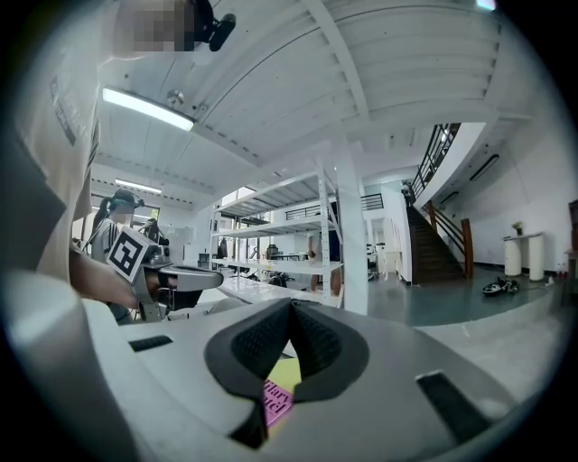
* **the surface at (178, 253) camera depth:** 4.02 meters
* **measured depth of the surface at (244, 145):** 2.08 meters
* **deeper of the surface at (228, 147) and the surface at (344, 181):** the surface at (228, 147)
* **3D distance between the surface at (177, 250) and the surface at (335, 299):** 5.25 meters
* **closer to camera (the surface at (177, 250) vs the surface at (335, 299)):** the surface at (335, 299)
